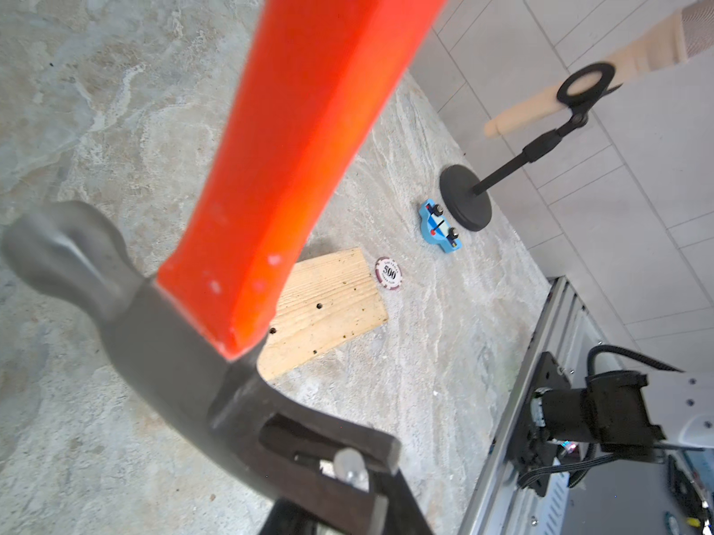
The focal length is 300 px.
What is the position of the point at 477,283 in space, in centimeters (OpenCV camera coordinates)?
(18.3, 2.4, 46.4)

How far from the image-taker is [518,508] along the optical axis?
351mm

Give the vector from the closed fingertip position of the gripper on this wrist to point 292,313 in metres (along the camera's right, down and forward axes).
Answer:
(-0.050, -0.018, 0.150)

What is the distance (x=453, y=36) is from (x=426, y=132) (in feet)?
0.583

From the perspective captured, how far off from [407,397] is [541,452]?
0.711 feet

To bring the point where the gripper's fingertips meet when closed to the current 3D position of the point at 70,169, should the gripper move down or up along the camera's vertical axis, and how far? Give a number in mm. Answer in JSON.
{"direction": "up", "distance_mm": 125}

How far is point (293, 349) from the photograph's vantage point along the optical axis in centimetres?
23.3

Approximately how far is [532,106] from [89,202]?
0.510 meters

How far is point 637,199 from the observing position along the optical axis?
1.686 ft

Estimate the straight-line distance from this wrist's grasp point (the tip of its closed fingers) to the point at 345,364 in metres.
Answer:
0.207

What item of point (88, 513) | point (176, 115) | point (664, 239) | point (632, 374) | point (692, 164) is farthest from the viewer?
point (664, 239)

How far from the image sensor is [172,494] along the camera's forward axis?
0.193 m

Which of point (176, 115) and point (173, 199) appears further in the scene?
point (176, 115)

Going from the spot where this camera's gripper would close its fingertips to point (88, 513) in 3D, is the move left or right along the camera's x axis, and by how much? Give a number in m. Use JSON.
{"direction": "left", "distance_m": 0.159}

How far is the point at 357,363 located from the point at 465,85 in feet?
1.737

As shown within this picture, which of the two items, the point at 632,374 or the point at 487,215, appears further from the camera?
the point at 487,215

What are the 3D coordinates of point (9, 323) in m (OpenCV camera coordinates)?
(-0.219, 0.033, 0.178)

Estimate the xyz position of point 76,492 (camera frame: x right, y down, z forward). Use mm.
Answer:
(-170, 128, 169)

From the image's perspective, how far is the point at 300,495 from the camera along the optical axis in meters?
0.067

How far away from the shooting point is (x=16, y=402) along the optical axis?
168mm

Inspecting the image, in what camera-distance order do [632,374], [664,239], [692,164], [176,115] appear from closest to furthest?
[176,115]
[632,374]
[692,164]
[664,239]

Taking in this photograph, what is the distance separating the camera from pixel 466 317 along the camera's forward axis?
1.388 ft

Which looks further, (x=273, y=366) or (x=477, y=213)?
(x=477, y=213)

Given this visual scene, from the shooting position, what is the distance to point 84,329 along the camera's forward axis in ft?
0.646

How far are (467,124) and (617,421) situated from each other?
1.646 feet

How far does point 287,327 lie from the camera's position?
0.237 meters

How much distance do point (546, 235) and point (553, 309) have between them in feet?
0.476
